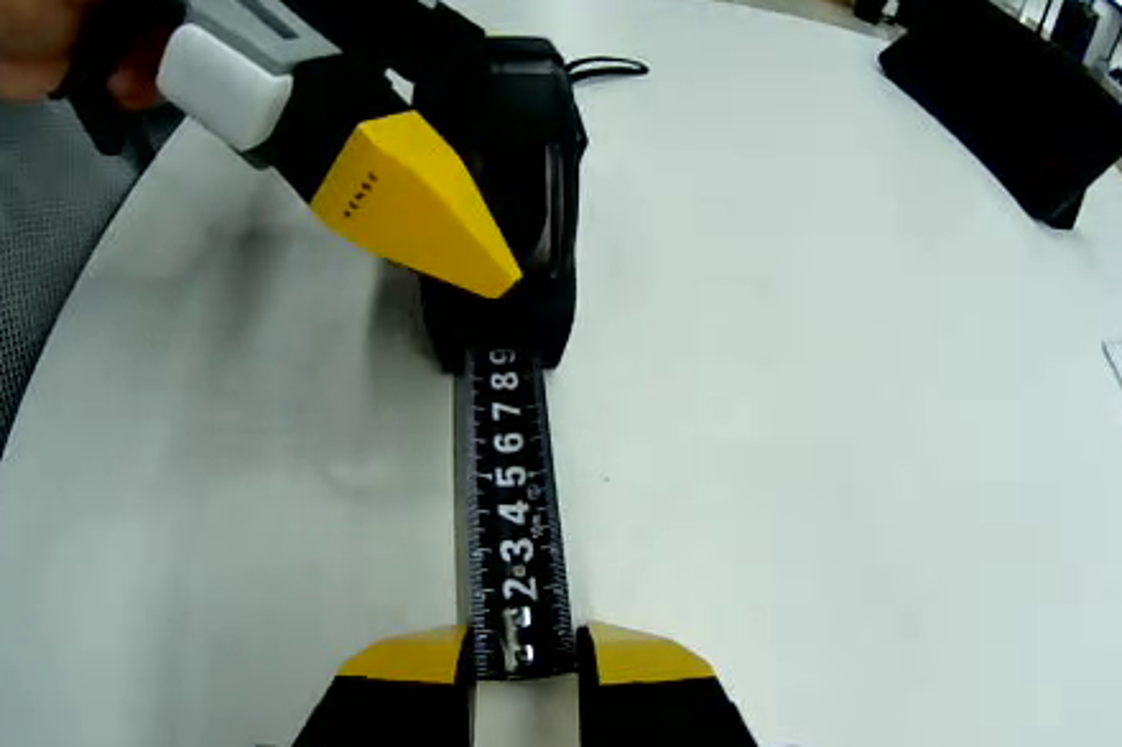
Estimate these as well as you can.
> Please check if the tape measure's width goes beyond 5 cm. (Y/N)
N
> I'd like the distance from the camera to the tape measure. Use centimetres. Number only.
11.4
